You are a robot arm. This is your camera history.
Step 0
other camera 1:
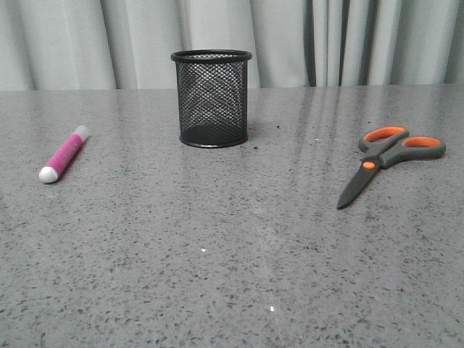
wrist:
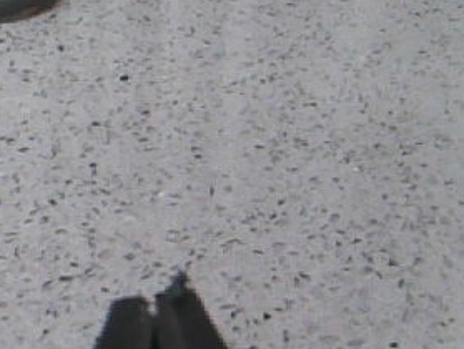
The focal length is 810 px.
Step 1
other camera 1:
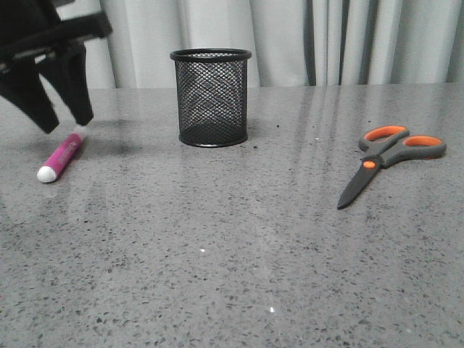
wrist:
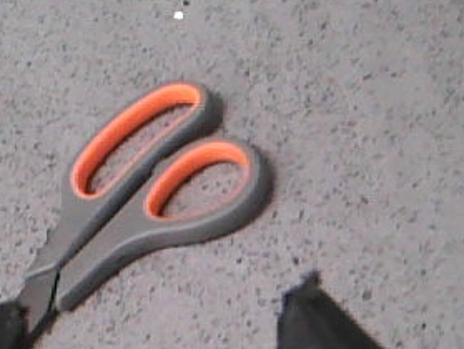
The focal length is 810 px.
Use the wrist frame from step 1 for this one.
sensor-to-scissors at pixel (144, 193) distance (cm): 30.6
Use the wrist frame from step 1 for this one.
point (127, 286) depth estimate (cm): 29.7
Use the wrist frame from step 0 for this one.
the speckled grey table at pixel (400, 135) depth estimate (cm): 22.9
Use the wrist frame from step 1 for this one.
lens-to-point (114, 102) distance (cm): 35.5
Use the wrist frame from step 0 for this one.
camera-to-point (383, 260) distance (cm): 19.1
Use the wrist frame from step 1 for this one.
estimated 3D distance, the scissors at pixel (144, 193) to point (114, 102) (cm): 6.5
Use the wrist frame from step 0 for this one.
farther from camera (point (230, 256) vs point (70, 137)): point (70, 137)
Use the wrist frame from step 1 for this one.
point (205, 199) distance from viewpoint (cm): 31.1
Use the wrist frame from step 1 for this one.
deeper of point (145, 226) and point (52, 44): point (52, 44)
